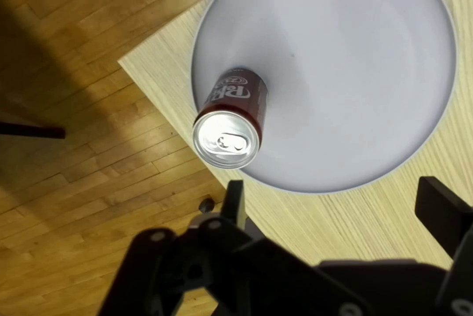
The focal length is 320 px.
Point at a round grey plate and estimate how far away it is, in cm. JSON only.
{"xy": [359, 88], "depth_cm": 33.6}
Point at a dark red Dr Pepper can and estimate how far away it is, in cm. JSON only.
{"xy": [230, 119], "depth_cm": 24.5}
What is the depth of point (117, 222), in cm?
146.0
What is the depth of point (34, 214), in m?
1.453
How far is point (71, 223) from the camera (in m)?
1.474
